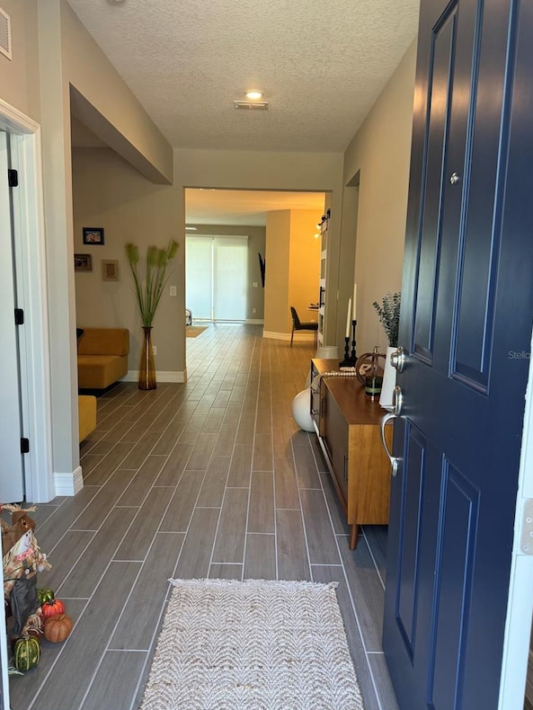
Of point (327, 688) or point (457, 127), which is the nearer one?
point (457, 127)

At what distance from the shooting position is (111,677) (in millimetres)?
1606

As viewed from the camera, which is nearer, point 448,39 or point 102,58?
point 448,39

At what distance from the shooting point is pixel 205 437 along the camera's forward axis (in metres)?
4.13

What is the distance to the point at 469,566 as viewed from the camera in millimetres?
967

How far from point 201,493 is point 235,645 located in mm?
1317

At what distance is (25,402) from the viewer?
2784 millimetres

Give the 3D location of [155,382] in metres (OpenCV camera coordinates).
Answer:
(-1.38, 0.34, 6.05)

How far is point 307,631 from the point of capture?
1.82m

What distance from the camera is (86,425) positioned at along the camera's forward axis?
11.9ft

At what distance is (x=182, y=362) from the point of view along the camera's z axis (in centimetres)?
623

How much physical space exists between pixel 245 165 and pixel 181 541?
457 centimetres

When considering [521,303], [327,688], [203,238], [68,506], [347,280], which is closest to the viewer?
[521,303]

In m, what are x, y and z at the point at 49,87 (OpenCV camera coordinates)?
(-1.19, -1.47, 2.67)

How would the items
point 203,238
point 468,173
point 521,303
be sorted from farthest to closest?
point 203,238, point 468,173, point 521,303

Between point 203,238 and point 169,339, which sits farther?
point 203,238

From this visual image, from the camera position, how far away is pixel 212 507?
284cm

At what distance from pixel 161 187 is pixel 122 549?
4.63 m

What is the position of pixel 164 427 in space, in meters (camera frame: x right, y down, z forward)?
(-0.92, 0.65, 4.39)

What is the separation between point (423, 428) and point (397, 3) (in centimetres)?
244

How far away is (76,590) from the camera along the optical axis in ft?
6.72

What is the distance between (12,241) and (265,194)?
21.0 ft

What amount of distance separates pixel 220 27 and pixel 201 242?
11.3m
